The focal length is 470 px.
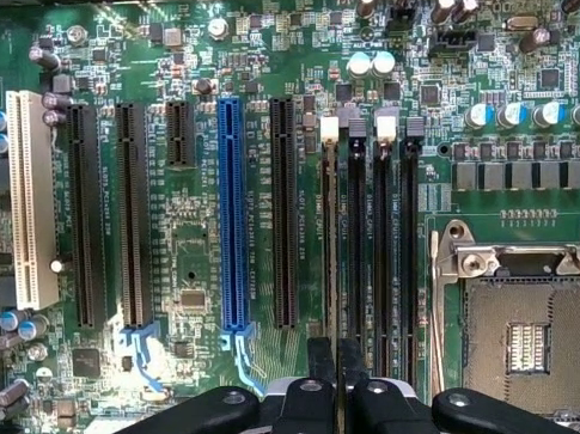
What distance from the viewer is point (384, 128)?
16.6cm

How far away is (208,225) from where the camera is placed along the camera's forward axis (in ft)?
0.627

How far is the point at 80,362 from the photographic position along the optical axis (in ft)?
0.648

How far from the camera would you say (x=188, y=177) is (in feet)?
0.625

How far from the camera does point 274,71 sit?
186 millimetres

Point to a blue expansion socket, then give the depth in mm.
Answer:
(231, 214), 182 mm

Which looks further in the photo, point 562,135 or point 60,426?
point 60,426

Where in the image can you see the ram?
(330, 275)

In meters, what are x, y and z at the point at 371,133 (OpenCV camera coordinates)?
(0.031, -0.032, 0.182)

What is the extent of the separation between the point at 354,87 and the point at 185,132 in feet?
0.223

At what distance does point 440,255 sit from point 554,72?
8.2cm

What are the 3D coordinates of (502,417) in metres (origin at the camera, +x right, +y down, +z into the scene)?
(0.044, 0.041, 0.095)

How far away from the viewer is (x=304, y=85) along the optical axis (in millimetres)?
185

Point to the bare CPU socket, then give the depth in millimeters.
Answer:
(530, 346), 183 millimeters

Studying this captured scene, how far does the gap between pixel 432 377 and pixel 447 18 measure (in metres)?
0.140

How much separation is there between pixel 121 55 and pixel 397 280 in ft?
0.466

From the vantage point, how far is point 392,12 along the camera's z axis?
16.7 cm

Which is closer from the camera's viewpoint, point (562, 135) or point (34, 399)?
point (562, 135)

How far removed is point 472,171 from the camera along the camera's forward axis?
179 mm
